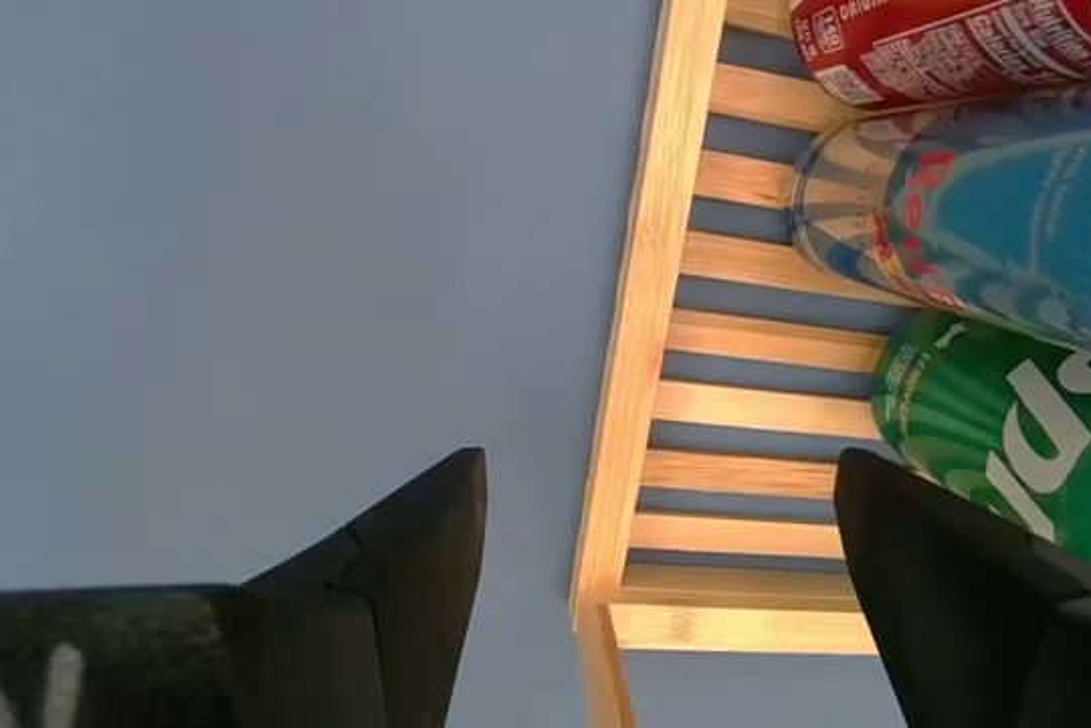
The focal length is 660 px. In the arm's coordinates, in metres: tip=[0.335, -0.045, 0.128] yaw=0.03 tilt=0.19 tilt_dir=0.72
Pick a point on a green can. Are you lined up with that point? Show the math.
Green can: at (1089, 445)
Going straight down, the gripper lands at: (580, 339)
Gap right in the image ≈ 0.110 m
Gap up in the image ≈ -0.009 m
Image right, in the arm's axes = (cos(yaw), sin(yaw)) = (cos(0.03), sin(0.03)) = (1.000, 0.030)
Image up, in the arm's axes = (-sin(yaw), cos(yaw)) = (-0.030, 1.000)
Move = gap right × image right + gap up × image up = 0.110 × (1.000, 0.030) + (-0.009) × (-0.030, 1.000) = (0.110, -0.006) m
New position = tip + move = (0.335, -0.045) + (0.110, -0.006) = (0.445, -0.051) m
Distance to move = √(0.110² + (-0.006)²) = 0.110 m
Lined up (within 0.02 m)? 0.110 ≥ 0.02, so no
